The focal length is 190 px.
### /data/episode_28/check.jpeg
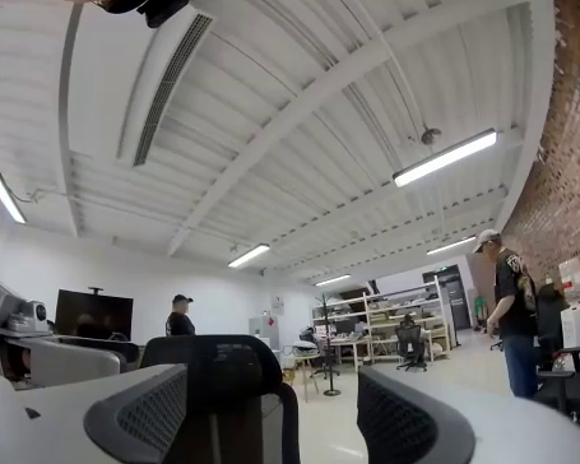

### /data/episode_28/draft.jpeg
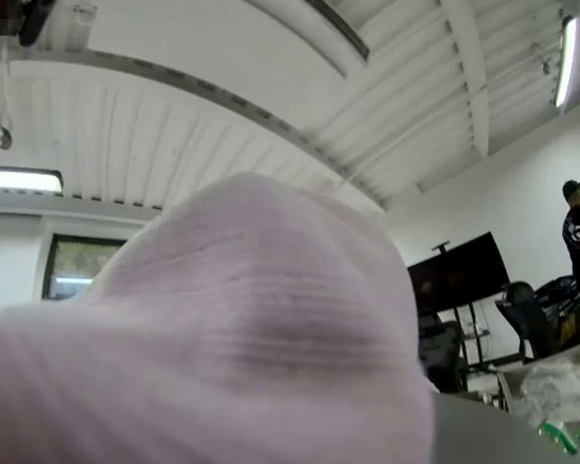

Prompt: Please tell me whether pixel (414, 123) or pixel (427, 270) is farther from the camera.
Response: My answer is pixel (427, 270).

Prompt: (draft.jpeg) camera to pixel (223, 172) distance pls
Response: Estimated at 6.5 ft.

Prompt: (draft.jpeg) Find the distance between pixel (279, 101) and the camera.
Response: It's 3.9 ft away.

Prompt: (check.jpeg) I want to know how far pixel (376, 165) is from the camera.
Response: The depth is 7.6 ft.

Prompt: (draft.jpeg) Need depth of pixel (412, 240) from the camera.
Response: Depth: 9.1 ft.

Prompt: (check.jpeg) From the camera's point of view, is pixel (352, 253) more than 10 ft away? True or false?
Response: True.

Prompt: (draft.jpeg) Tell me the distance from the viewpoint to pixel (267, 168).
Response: Looks like 6.8 ft.

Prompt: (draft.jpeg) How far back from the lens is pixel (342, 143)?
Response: The camera is 6.6 ft from pixel (342, 143).

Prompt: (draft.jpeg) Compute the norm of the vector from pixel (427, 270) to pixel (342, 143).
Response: Estimated: 6.2 ft.

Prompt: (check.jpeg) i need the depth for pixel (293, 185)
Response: The camera is 8.4 ft from pixel (293, 185).

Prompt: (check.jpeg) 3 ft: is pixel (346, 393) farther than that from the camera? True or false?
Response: True.

